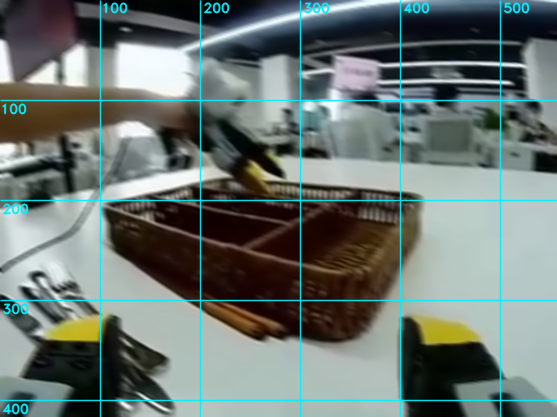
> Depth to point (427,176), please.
~0.78 meters
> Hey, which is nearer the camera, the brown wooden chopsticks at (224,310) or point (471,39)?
the brown wooden chopsticks at (224,310)
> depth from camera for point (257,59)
~5.14 meters
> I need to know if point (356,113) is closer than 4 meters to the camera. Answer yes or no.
yes
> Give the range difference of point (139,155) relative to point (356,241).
~2.89 meters
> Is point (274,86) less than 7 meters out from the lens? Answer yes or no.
yes
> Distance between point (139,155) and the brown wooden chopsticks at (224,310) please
~3.47 meters
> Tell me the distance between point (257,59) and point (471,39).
~3.75 meters
